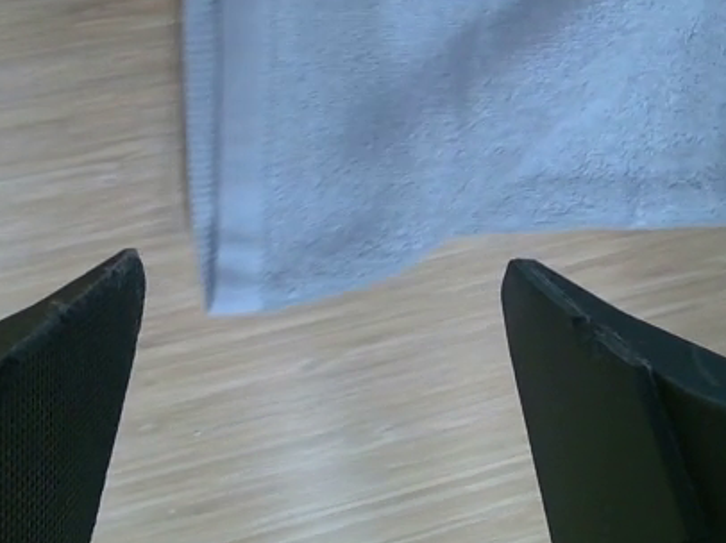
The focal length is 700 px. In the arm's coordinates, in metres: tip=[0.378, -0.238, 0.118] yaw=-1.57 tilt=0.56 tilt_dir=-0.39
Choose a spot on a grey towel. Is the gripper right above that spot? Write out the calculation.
Grey towel: pixel (444, 41)
Where the gripper would land: (267, 141)
Offset right in the image ≈ 0.061 m
Offset up in the image ≈ 0.030 m
Image right, in the arm's axes = (cos(yaw), sin(yaw)) = (cos(-1.57), sin(-1.57)) = (0.001, -1.000)
Image up, in the arm's axes = (-sin(yaw), cos(yaw)) = (1.000, 0.001)
Move = offset right × image right + offset up × image up = 0.061 × (0.001, -1.000) + 0.030 × (1.000, 0.001) = (0.030, -0.061) m
Goal = tip + move = (0.378, -0.238) + (0.030, -0.061) = (0.408, -0.299) m
Distance to move = √(0.030² + (-0.061)²) = 0.068 m
Lined up (within 0.02 m)? 0.068 ≥ 0.02, so no
